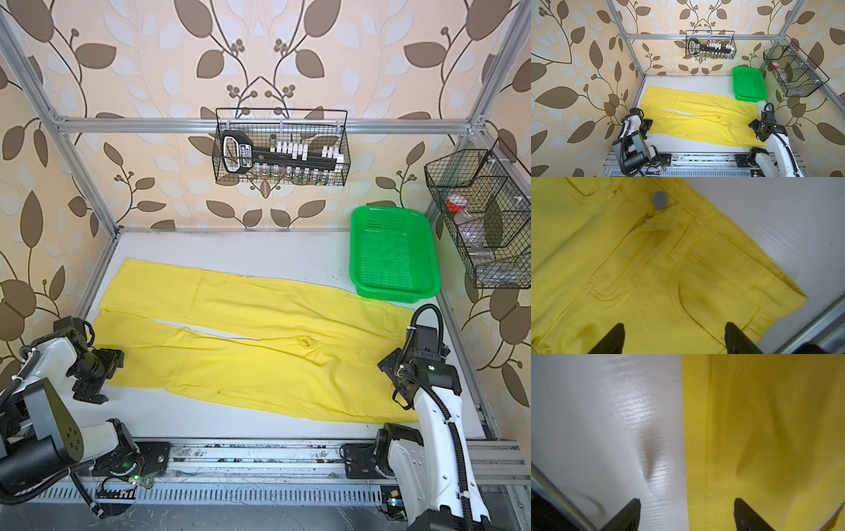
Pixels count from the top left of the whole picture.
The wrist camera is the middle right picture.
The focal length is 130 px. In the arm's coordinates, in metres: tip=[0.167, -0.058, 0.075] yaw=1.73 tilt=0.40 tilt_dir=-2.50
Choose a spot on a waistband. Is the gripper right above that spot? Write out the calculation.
Waistband: pixel (734, 256)
Where the gripper would land: (681, 296)
Offset right in the image ≈ 0.059 m
Offset up in the image ≈ 0.045 m
Image right, in the arm's axes = (cos(yaw), sin(yaw)) = (cos(1.73), sin(1.73)) = (-0.159, 0.987)
Image up, in the arm's axes = (-sin(yaw), cos(yaw)) = (-0.987, -0.159)
Move = offset right × image right + offset up × image up = 0.059 × (-0.159, 0.987) + 0.045 × (-0.987, -0.159) = (-0.054, 0.051) m
New position = tip + move = (0.167, -0.058) + (-0.054, 0.051) = (0.113, -0.007) m
Length of the move = √((-0.054)² + 0.051²) = 0.074 m
Lined up (within 0.02 m)? 0.074 ≥ 0.02, so no
